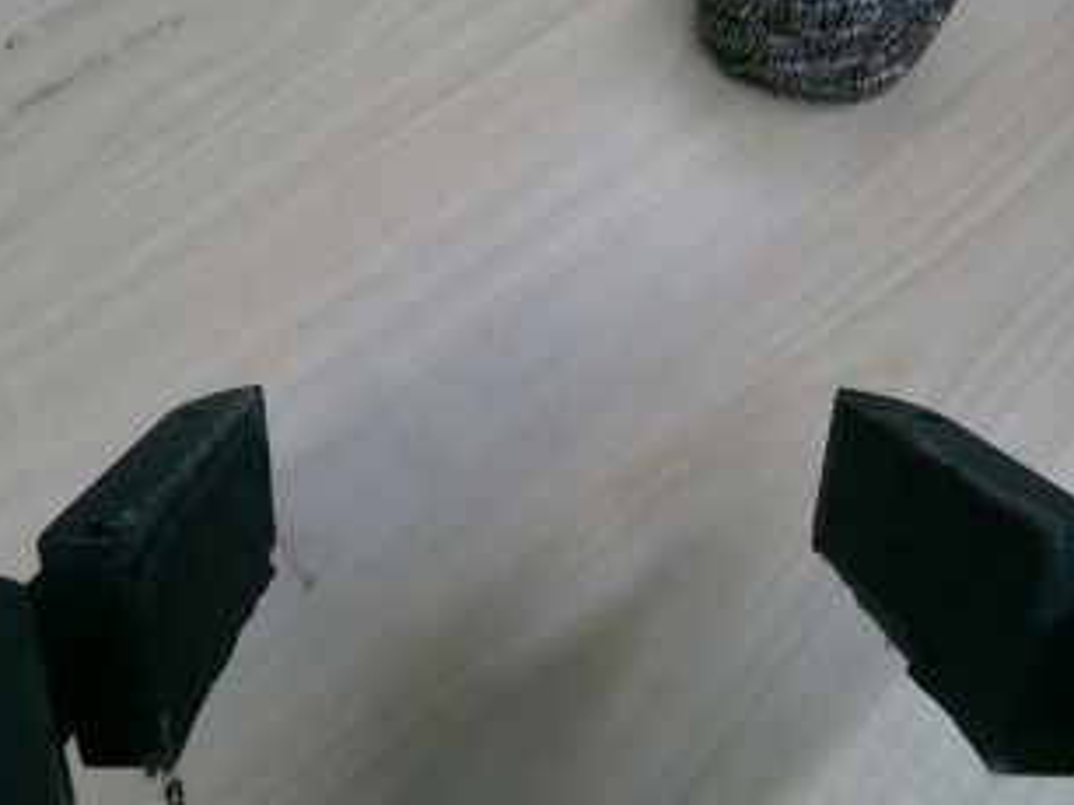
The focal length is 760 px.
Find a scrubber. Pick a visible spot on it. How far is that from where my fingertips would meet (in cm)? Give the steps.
Where the fingertips would meet: at (544, 435), depth ≈ 11.4 cm
Scrubber: at (827, 26), depth ≈ 16.1 cm
Ahead = object depth - fingertip depth = 16.1 - 11.4 = 4.7 cm
Right of the fingertips ≈ 6.4 cm
Down from the fingertips ≈ -8.4 cm
Distance = √(ahead² + right² + down²) = √(4.7² + 6.4² + (-8.4)²) = 11.6 cm
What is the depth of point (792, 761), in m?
0.126
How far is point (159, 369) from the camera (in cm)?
16.5
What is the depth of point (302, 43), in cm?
20.3
